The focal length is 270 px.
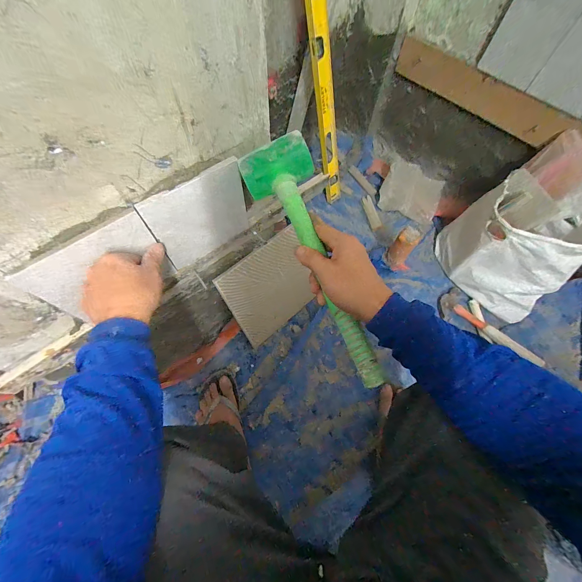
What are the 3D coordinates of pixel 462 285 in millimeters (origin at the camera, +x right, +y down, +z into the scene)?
(574, -19, 910)

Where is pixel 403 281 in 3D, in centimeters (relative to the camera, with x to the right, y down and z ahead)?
(37.3, -3.0, 90.8)

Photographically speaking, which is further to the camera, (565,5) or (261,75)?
(565,5)

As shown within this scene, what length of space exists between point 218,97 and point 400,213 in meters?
0.902

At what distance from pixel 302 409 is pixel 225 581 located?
1.443 ft

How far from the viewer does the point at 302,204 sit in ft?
1.210

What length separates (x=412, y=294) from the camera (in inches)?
36.11

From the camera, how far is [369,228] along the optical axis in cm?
102.8

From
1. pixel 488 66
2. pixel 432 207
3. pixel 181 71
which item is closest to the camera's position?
pixel 181 71

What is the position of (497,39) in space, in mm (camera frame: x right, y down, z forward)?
(569, -694, 752)

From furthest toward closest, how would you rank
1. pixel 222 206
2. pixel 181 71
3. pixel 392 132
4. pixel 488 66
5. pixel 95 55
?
pixel 392 132 → pixel 488 66 → pixel 222 206 → pixel 181 71 → pixel 95 55

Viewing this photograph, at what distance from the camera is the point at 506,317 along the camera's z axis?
878mm

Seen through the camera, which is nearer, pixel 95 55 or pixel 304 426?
pixel 95 55

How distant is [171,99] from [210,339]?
0.579 metres

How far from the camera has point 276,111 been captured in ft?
3.312

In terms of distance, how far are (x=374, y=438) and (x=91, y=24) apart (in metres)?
0.853

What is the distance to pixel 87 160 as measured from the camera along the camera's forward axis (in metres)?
0.277

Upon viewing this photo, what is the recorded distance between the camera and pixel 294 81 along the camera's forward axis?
3.149 ft

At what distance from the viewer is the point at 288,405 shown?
75.6cm

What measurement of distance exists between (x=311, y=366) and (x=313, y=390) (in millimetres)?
66

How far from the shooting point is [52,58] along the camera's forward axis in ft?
0.697

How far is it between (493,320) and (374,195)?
2.038 ft

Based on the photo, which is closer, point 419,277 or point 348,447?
point 348,447
